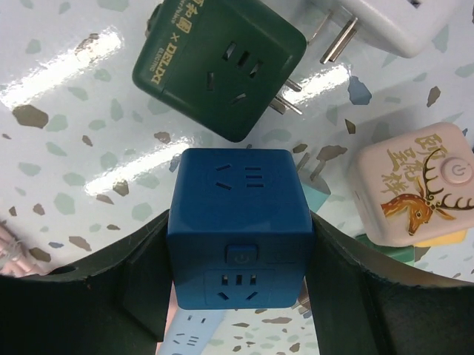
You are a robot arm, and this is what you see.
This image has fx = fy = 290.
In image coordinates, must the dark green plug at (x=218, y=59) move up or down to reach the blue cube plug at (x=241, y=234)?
down
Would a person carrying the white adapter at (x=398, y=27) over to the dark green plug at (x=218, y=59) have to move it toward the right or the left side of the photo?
left
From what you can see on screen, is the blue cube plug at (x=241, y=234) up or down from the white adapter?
down
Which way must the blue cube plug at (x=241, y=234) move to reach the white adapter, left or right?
right
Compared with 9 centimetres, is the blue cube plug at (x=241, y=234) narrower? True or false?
true
